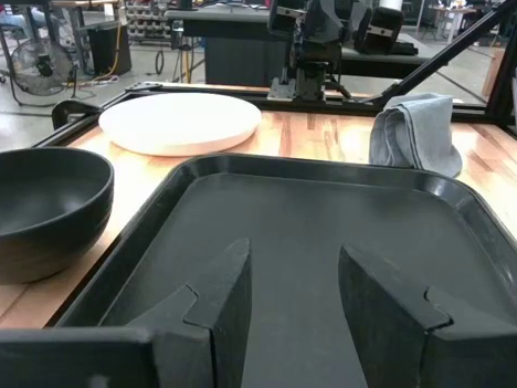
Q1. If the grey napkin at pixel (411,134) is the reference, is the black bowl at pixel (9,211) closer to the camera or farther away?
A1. Closer

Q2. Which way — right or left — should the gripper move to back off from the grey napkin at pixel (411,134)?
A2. Left

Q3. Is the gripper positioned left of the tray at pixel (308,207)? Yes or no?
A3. Yes

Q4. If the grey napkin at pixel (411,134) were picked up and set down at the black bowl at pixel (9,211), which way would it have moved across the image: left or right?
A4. Left

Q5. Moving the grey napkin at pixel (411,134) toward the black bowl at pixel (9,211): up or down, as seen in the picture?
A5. Down

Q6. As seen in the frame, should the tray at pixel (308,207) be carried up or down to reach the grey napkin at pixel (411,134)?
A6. Up

